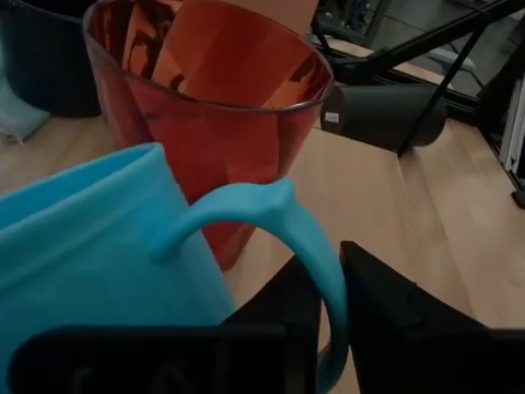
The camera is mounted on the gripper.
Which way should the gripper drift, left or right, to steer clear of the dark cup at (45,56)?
right
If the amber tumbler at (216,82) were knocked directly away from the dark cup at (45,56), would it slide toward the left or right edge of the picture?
right
